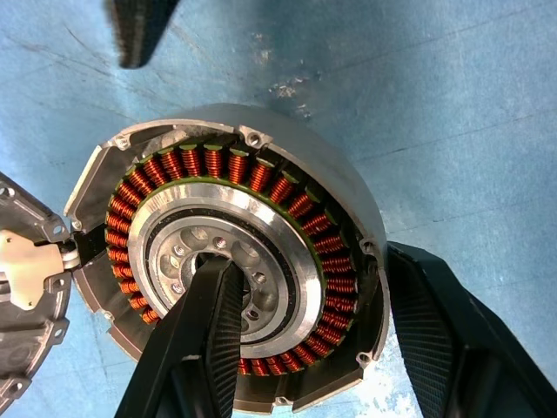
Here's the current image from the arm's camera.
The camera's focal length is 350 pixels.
The distance from the camera to pixel (342, 327) is 9 cm.
The motor housing near (261, 166) lies at roughly 8 cm from the camera.
Seen from the camera, pixel (499, 111) lies at a depth of 12 cm.
In the comparison between pixel (244, 338) and pixel (23, 20), the closer to the camera is pixel (244, 338).
Pixel (62, 265) is at a depth of 10 cm.
In terms of distance to the camera, between pixel (150, 16) and pixel (364, 293) the larger belongs to pixel (364, 293).
The Euclidean distance from pixel (499, 111) to the motor housing near (261, 166) measures 10 cm.
